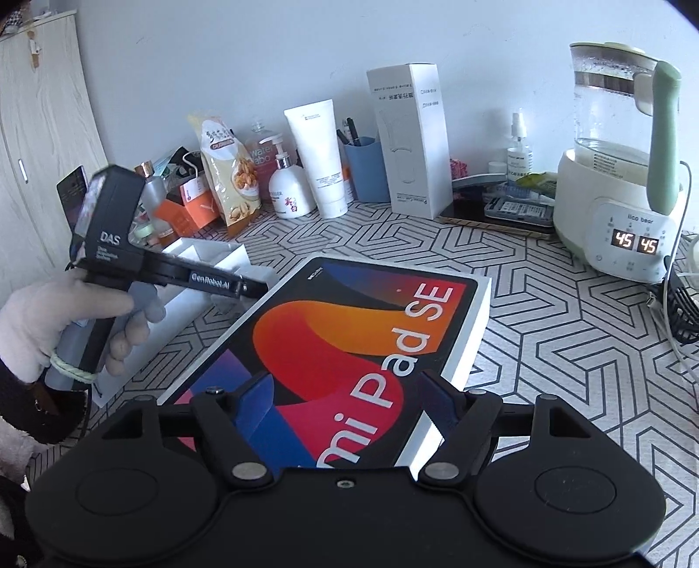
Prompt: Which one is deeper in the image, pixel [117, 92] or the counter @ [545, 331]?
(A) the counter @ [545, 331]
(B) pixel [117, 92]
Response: (B)

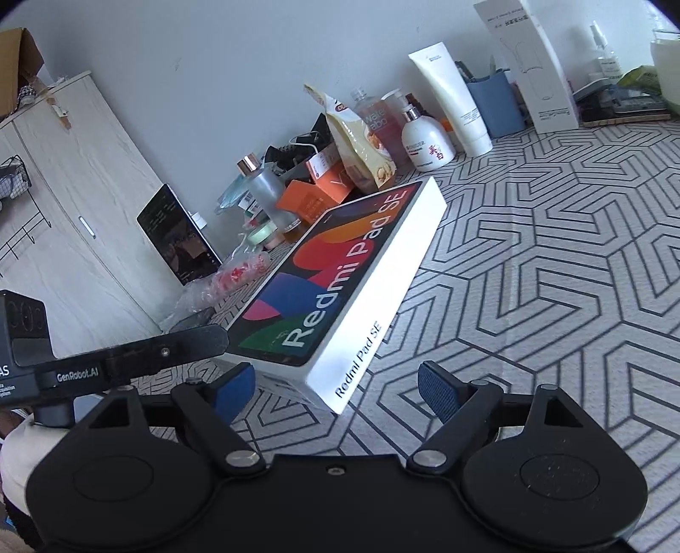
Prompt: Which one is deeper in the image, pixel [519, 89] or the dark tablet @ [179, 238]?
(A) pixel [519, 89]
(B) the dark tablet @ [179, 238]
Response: (B)

